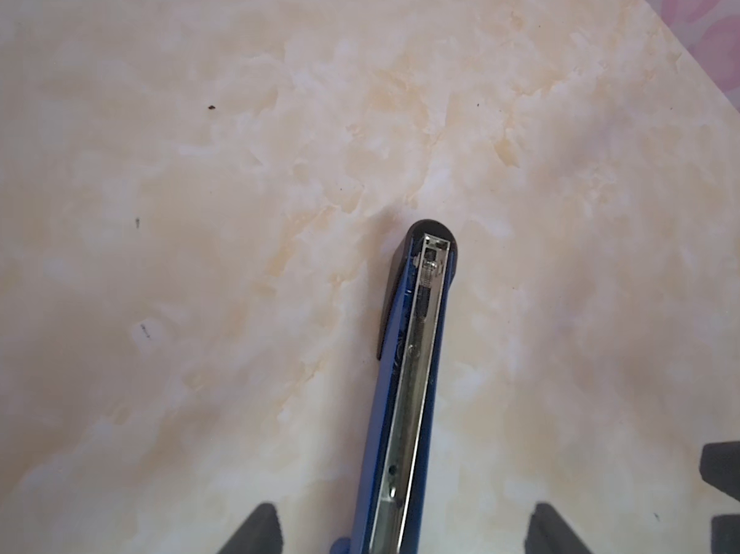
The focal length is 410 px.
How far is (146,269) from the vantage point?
19.3 cm

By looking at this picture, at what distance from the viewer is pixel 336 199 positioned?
225 mm

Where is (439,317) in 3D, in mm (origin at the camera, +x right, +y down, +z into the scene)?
(32, 17, 185)

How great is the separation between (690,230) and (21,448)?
39.3 cm

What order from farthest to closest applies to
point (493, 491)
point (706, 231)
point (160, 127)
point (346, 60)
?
point (706, 231) → point (346, 60) → point (160, 127) → point (493, 491)

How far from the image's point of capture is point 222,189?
0.212 m

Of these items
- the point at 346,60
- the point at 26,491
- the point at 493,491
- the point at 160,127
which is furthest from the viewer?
the point at 346,60

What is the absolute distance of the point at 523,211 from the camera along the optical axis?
253 mm

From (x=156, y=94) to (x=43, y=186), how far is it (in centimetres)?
6.6

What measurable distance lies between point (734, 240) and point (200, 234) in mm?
365

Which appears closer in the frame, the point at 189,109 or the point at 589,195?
the point at 189,109

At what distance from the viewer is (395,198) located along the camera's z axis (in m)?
0.234

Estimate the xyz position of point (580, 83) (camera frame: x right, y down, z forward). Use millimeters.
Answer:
(159, -136, 303)

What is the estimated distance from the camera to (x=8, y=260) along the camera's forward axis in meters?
0.182

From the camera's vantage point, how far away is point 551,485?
7.94 inches

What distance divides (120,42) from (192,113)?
0.165ft

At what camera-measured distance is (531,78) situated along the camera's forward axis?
0.292m

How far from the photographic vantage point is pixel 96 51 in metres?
0.221

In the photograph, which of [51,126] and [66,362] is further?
[51,126]

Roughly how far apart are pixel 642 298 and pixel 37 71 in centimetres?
35.1

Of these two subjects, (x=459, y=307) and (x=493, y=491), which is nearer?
(x=493, y=491)

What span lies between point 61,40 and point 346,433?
0.742 feet

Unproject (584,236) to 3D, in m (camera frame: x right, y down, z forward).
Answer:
(0.139, -0.025, 0.258)
